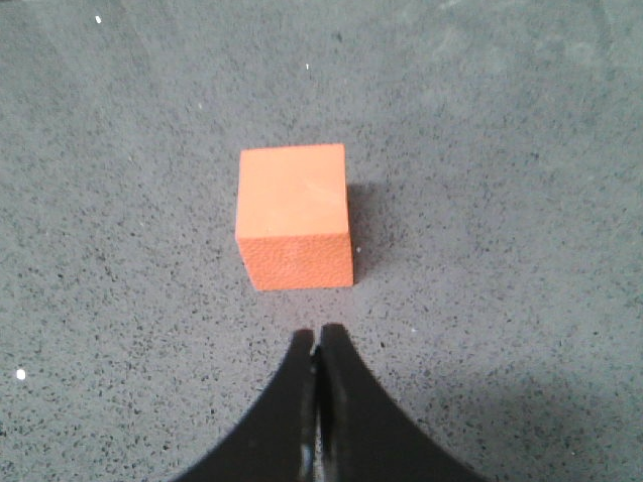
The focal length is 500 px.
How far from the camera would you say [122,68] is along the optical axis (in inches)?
17.08

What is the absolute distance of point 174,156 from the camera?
14.53 inches

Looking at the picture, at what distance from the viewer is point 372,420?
2.99 inches

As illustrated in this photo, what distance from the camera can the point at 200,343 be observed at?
285mm

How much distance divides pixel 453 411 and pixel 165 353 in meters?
0.16

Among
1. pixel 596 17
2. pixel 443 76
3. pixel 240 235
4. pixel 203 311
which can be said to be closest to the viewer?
pixel 240 235

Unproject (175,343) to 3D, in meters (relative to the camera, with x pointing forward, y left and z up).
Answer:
(0.286, 0.084, -0.058)

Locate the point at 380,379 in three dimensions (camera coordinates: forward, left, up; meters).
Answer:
(0.267, -0.031, -0.074)

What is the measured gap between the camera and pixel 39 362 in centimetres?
28.5

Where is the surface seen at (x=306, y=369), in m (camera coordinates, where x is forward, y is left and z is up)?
(0.092, 0.003, -0.024)

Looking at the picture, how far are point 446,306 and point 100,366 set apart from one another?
19.8 cm

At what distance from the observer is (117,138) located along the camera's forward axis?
0.38 m

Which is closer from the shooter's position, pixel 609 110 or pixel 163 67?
pixel 609 110

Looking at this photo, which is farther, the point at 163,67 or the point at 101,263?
the point at 163,67

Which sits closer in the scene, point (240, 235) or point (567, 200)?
point (240, 235)

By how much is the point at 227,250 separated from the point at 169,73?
198mm

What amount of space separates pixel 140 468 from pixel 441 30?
0.40 m

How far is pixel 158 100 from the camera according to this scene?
0.41m

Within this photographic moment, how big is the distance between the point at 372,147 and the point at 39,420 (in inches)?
10.44

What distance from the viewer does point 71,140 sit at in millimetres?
386

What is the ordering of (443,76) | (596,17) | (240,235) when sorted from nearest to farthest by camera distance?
(240,235)
(443,76)
(596,17)

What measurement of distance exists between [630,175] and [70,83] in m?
0.44

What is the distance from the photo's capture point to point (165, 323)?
0.29 metres
